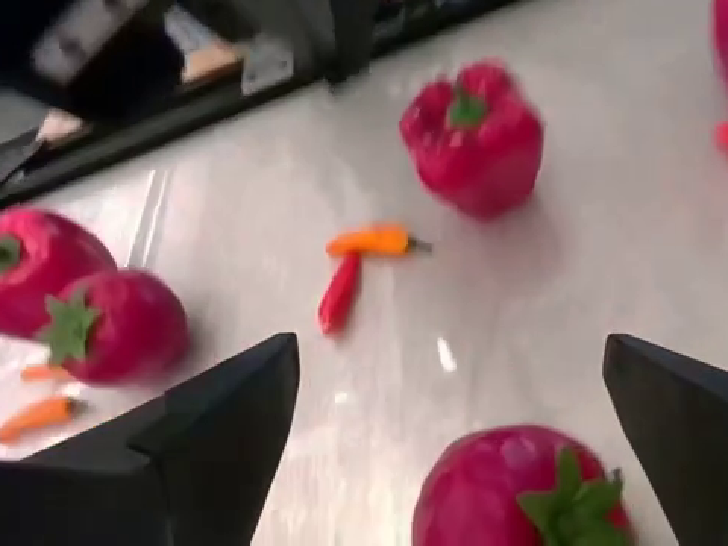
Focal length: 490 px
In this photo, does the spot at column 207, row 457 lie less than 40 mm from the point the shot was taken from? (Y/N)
N
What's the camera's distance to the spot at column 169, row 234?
It's roughly 379 mm from the lens.
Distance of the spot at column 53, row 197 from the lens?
I'd estimate 486 mm.
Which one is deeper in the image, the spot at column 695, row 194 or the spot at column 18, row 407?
It's the spot at column 18, row 407.
